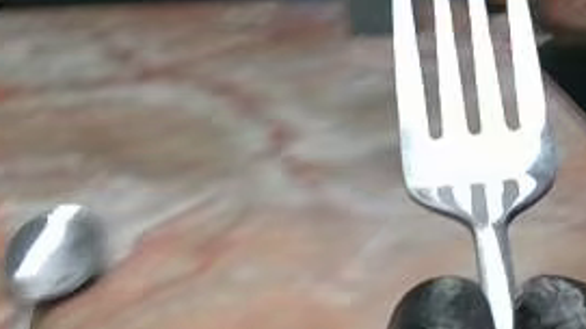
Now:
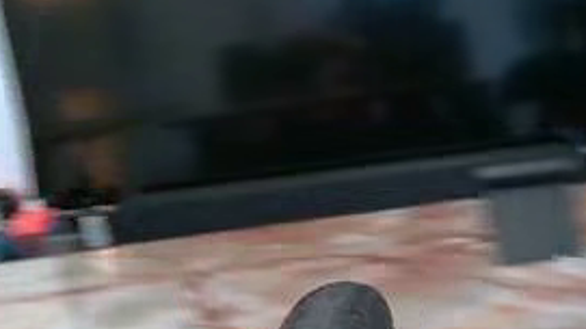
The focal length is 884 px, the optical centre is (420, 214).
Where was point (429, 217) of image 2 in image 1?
[302, 6]
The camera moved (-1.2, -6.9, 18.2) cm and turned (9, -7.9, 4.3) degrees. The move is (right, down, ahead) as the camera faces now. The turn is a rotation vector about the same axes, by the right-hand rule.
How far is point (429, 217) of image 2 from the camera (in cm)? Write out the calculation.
Same point in image 1: (302, 6)
Lens distortion: small
With the camera's turn undone = (302, 6) rotated by (-9, 7.9, -4.3) degrees = (416, 154)
Shift in y = 154 - 217 = -63 px
Pixels from centre = 154 - 214 = -60 px
Depth = (focal length * move down - pixels from centre * move ahead) / shift = (884 * (-6.9) - (-60) * 18.2) / (-63) = (-6099.6 - (-1092)) / (-63) = -5007.6 / (-63) = 79.5 cm
